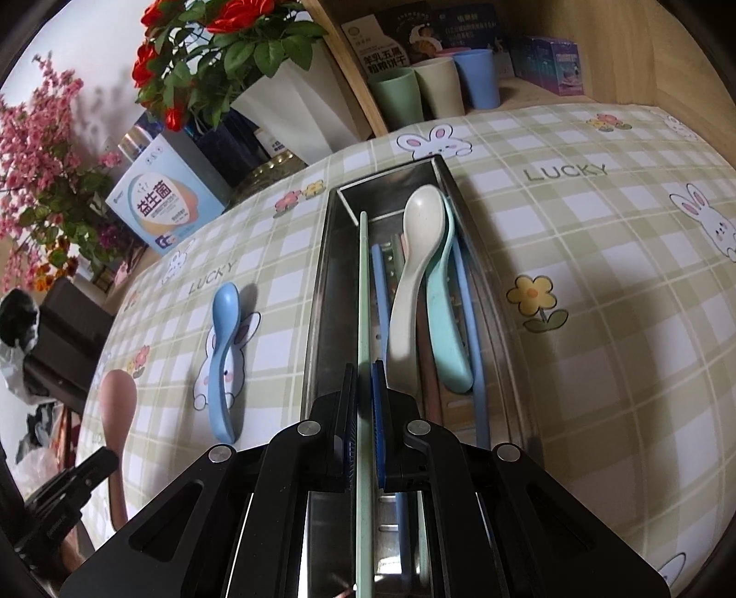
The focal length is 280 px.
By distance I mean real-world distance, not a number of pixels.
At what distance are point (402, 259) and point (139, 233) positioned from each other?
2.299 feet

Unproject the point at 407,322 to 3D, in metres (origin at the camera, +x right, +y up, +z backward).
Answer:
(0.023, -0.009, -0.145)

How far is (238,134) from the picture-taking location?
0.525m

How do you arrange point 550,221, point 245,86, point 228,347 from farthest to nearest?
point 245,86 > point 228,347 > point 550,221

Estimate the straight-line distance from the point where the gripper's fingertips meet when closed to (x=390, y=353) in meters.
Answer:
0.021

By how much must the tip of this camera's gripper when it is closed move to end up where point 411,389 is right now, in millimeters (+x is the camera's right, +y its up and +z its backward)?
(22, -3, -1)

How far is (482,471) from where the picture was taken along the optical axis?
0.066 m

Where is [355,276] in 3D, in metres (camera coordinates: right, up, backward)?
(-0.005, 0.020, -0.194)

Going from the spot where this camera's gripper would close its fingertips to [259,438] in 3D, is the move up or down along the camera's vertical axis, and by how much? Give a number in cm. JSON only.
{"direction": "down", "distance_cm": 5.2}

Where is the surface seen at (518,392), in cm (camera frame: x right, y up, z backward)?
(5.6, -3.1, -8.8)

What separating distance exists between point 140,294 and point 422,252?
0.579m

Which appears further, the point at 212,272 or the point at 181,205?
the point at 181,205

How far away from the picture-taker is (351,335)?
0.164 m

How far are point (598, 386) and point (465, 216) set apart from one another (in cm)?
11.7

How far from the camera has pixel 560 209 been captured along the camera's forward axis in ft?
0.548

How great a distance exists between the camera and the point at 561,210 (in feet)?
0.544

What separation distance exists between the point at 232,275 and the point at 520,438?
309 millimetres

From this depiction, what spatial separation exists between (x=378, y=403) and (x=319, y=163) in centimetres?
37.3

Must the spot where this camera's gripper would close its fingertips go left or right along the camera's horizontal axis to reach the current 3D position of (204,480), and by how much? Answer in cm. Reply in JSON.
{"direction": "left", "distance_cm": 4.2}

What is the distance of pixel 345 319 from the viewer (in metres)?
0.166

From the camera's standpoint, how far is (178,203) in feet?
1.621

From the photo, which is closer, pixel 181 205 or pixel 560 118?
pixel 560 118

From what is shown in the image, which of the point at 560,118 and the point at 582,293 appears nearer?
the point at 582,293

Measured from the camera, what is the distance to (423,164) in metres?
0.200

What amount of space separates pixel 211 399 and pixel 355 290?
0.434 feet

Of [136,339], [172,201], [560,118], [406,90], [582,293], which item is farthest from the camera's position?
[172,201]

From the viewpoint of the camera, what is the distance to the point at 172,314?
1.057ft
